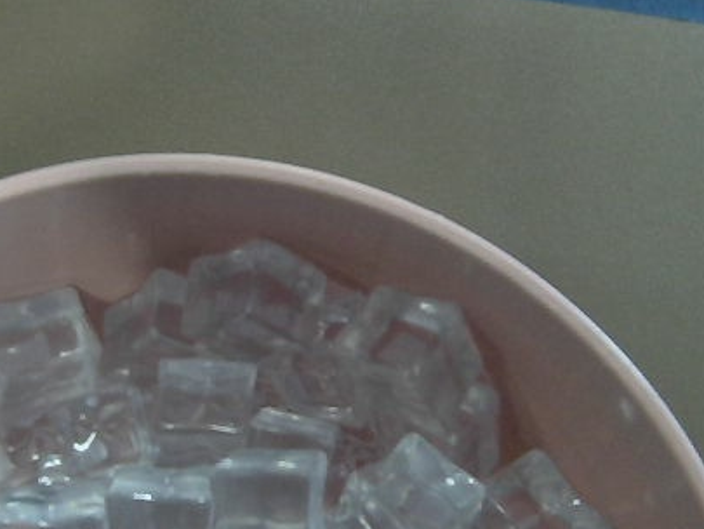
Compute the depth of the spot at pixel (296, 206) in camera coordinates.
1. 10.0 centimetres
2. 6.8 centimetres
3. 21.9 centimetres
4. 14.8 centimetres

4

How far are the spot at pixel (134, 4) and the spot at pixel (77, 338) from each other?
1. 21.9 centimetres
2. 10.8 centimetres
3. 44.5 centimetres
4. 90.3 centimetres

2

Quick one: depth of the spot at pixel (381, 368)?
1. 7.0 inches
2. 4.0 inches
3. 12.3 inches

1

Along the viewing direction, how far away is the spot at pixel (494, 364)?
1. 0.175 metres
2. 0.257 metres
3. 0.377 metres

1

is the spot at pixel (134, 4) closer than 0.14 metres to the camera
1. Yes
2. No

2

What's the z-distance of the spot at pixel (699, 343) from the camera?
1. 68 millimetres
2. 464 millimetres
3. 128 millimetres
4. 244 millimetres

4

